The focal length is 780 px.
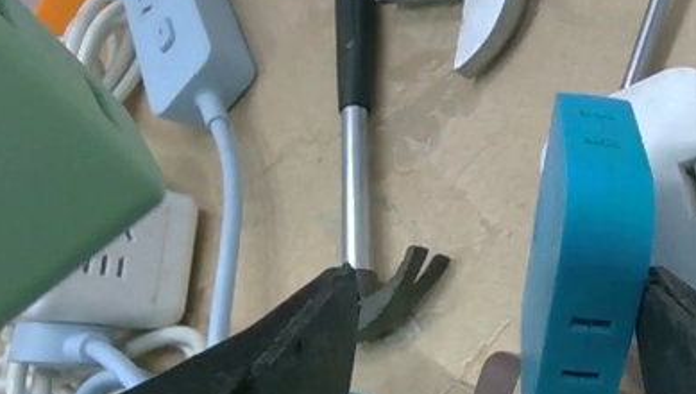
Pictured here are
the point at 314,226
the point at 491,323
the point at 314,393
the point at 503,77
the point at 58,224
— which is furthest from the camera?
the point at 314,226

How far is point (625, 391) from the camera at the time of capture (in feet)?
0.619

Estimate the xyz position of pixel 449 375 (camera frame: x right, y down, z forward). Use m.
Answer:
(0.032, 0.055, 0.243)

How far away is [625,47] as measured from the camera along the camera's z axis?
22.6 centimetres

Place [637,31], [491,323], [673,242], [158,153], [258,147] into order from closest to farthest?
1. [673,242]
2. [637,31]
3. [491,323]
4. [258,147]
5. [158,153]

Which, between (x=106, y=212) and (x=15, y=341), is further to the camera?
(x=15, y=341)

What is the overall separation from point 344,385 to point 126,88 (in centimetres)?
32.9

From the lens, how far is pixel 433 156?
27.2 centimetres

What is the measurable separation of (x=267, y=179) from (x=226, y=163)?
0.018 m

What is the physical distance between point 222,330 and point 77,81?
0.211 m

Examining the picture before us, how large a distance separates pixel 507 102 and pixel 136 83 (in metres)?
0.248

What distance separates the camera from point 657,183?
0.185 metres

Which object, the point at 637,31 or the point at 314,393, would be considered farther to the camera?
the point at 637,31

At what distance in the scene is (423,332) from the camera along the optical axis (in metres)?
0.255

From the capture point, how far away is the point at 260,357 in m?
0.104

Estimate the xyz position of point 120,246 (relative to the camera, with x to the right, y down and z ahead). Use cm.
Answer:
(-8.7, 1.9, 33.0)

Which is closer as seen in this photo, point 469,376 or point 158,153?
point 469,376

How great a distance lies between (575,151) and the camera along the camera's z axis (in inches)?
5.17

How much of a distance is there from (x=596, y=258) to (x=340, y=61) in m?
0.191

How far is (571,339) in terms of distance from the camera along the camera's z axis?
0.139m

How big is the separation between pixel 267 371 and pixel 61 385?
255 mm

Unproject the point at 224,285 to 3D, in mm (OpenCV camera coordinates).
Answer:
(-44, 32, 303)

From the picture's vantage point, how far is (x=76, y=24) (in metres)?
0.426
